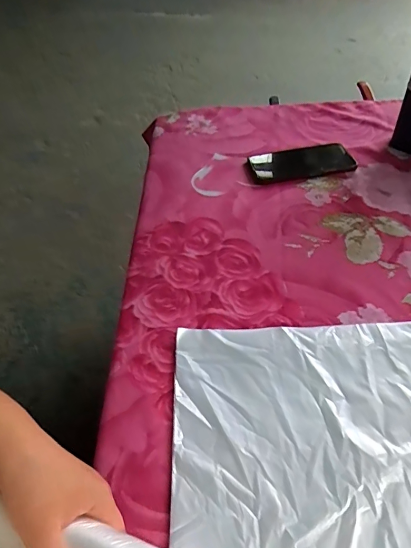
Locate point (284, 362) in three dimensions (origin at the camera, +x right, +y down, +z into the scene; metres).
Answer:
(0.080, 0.090, 0.404)

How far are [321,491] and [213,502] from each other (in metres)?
0.088

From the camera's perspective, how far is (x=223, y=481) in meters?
0.334

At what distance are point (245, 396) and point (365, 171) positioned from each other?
41.1 cm

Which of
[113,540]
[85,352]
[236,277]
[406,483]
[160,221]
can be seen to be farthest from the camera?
[85,352]

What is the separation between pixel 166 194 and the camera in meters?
0.609

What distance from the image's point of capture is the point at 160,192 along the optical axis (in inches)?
24.22

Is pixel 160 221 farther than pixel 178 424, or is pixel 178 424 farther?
pixel 160 221

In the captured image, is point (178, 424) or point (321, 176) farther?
point (321, 176)

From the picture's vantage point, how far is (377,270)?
48.6cm

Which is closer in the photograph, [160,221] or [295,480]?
[295,480]

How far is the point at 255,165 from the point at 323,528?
0.492 metres

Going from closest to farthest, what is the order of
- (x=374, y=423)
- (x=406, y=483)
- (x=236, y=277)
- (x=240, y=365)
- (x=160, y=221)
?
(x=406, y=483), (x=374, y=423), (x=240, y=365), (x=236, y=277), (x=160, y=221)

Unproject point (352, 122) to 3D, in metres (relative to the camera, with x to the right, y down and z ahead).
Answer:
(0.264, -0.272, 0.712)

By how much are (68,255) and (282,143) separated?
852mm

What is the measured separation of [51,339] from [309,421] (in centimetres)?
94.5

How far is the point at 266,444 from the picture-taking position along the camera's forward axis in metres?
0.351

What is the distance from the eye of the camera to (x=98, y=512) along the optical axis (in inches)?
11.38

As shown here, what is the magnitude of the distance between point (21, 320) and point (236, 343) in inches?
36.79

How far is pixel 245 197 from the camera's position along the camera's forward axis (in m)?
0.588

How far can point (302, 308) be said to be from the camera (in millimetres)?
452

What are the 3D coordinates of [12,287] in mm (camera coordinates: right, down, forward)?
(-573, 40, 1175)

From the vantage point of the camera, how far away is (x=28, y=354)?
1137 mm
